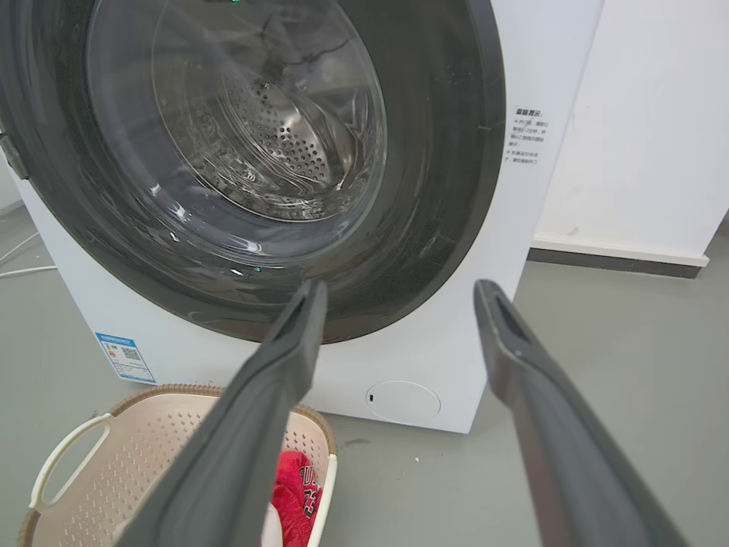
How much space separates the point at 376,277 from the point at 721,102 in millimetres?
884

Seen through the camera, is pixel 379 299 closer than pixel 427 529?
Yes

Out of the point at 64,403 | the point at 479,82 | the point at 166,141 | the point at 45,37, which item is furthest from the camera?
the point at 64,403

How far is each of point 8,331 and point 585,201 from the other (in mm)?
1361

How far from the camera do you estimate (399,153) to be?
1.059 ft

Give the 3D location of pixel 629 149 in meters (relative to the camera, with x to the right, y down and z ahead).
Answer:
(0.605, -0.286, 0.799)

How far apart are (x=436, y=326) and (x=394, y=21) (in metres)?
0.329

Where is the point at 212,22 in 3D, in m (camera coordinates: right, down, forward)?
(-0.144, -0.237, 0.354)

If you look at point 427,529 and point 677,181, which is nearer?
point 427,529

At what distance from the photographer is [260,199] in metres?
0.463

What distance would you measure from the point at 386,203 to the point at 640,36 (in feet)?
2.409

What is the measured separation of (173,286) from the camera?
0.465 m

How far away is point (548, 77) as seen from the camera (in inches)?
11.28

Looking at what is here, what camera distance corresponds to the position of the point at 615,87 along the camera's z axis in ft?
2.412

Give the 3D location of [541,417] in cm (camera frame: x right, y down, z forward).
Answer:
(3.3, 2.7, 6.8)

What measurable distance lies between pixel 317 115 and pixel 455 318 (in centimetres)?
28.2

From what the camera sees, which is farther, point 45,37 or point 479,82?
point 45,37

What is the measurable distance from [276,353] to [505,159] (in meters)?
0.310

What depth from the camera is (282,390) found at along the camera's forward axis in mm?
81

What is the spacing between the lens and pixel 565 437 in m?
0.063

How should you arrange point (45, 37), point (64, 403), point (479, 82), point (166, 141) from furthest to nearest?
point (64, 403)
point (166, 141)
point (45, 37)
point (479, 82)

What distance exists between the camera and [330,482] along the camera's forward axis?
1.322 feet

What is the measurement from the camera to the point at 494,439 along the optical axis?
61.5 cm
